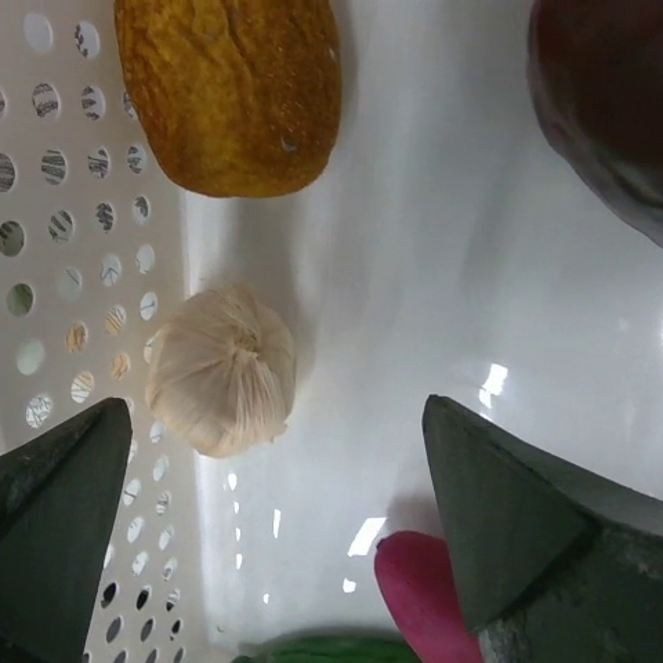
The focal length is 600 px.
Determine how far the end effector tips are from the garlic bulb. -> About 0.024 meters
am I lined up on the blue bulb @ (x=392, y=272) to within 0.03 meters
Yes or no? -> I can't answer that: there isn't a blue bulb in the photo.
